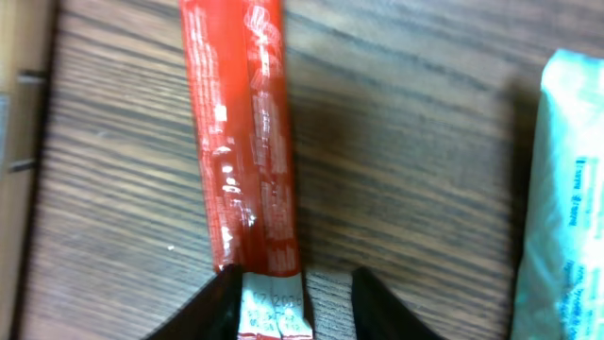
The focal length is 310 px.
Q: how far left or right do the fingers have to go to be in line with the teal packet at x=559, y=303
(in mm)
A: Right by 67 mm
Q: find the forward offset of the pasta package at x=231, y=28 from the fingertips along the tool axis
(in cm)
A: 2.6 cm
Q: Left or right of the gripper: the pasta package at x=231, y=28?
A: Left
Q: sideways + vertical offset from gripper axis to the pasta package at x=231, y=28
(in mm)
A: Left by 20 mm and up by 71 mm
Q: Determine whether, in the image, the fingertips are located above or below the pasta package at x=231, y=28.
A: Below
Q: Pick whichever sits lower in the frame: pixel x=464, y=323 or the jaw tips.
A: Pixel x=464, y=323
